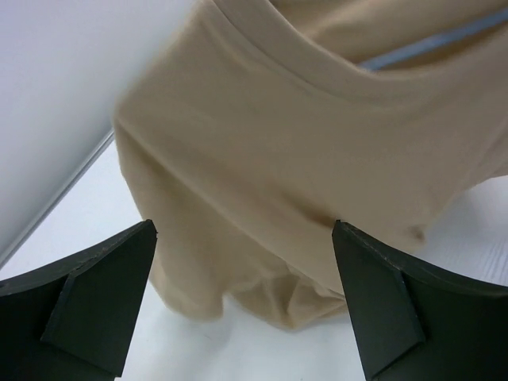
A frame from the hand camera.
[INFO] the shirt near (x=317, y=159) left or right of hand: right
[INFO] end effector approach distance the shirt near (x=317, y=159): 67 millimetres
